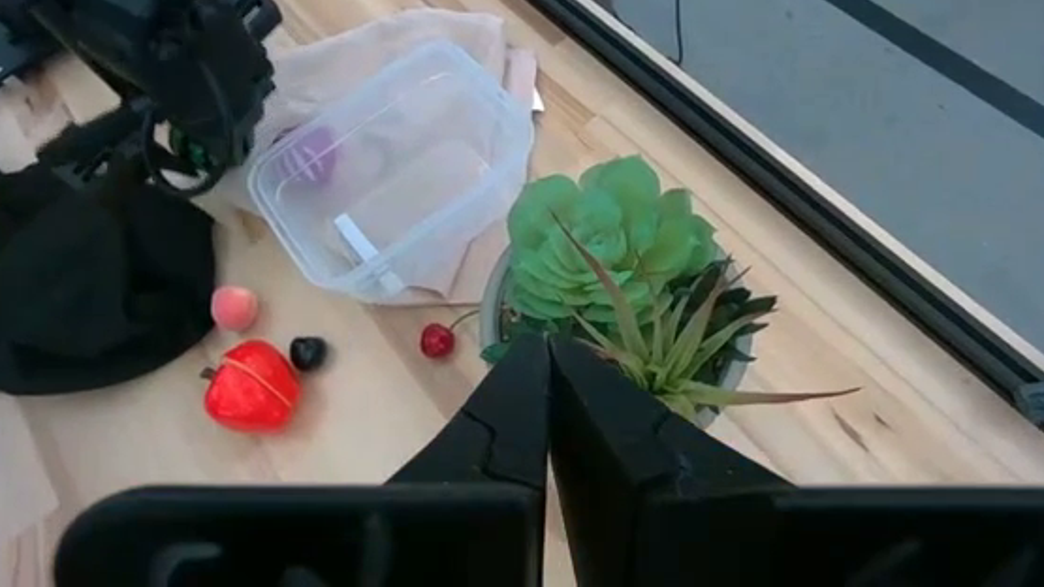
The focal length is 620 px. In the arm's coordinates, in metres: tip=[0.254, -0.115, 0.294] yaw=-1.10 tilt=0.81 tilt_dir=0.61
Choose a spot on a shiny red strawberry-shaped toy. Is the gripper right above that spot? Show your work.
Shiny red strawberry-shaped toy: at (254, 392)
Going straight down, the gripper lands at: (587, 488)
Error right in the picture ≈ -0.204 m
Error up in the picture ≈ 0.056 m
Picture right, in the arm's axes = (cos(yaw), sin(yaw)) = (cos(-1.10), sin(-1.10)) = (0.454, -0.891)
Picture up, in the arm's axes = (-sin(yaw), cos(yaw)) = (0.891, 0.454)
Move = error right × picture right + error up × picture up = -0.204 × (0.454, -0.891) + 0.056 × (0.891, 0.454) = (-0.043, 0.207) m
New position = tip + move = (0.254, -0.115) + (-0.043, 0.207) = (0.211, 0.092) m
Distance to move = √((-0.043)² + 0.207²) = 0.211 m
Lined up (within 0.02 m)? 0.211 ≥ 0.02, so no
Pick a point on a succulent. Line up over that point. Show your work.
Succulent: at (634, 222)
Going straight down, the gripper lands at: (587, 488)
Error right in the picture ≈ 0.031 m
Error up in the picture ≈ 0.103 m
Picture right, in the arm's axes = (cos(yaw), sin(yaw)) = (cos(-1.10), sin(-1.10)) = (0.454, -0.891)
Picture up, in the arm's axes = (-sin(yaw), cos(yaw)) = (0.891, 0.454)
Move = error right × picture right + error up × picture up = 0.031 × (0.454, -0.891) + 0.103 × (0.891, 0.454) = (0.106, 0.019) m
New position = tip + move = (0.254, -0.115) + (0.106, 0.019) = (0.360, -0.096) m
Distance to move = √(0.106² + 0.019²) = 0.108 m
Lined up to begin with (within 0.02 m)? 0.108 ≥ 0.02, so no
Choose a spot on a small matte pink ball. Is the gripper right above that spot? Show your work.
Small matte pink ball: at (232, 303)
Going straight down, the gripper lands at: (587, 488)
Error right in the picture ≈ -0.241 m
Error up in the picture ≈ 0.124 m
Picture right, in the arm's axes = (cos(yaw), sin(yaw)) = (cos(-1.10), sin(-1.10)) = (0.454, -0.891)
Picture up, in the arm's axes = (-sin(yaw), cos(yaw)) = (0.891, 0.454)
Move = error right × picture right + error up × picture up = -0.241 × (0.454, -0.891) + 0.124 × (0.891, 0.454) = (0.001, 0.271) m
New position = tip + move = (0.254, -0.115) + (0.001, 0.271) = (0.255, 0.156) m
Distance to move = √(0.001² + 0.271²) = 0.271 m
Lined up (within 0.02 m)? 0.271 ≥ 0.02, so no
